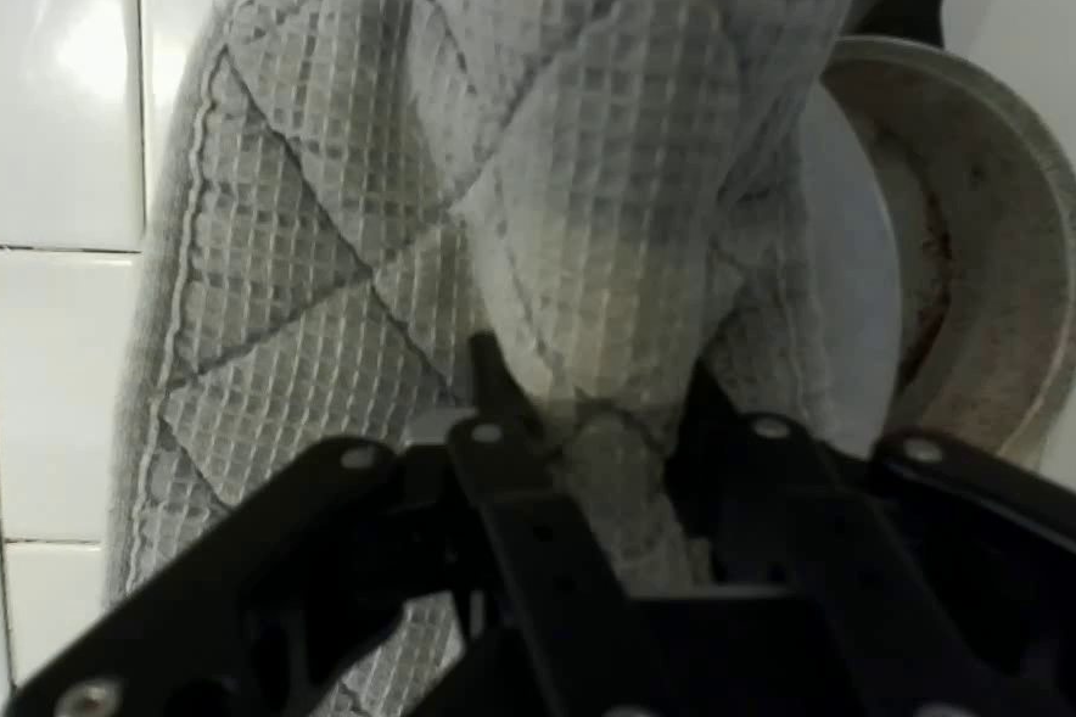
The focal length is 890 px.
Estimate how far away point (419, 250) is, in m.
0.167
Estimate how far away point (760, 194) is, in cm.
14.6
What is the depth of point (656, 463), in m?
0.142
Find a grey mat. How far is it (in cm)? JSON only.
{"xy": [319, 241], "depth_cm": 16.7}
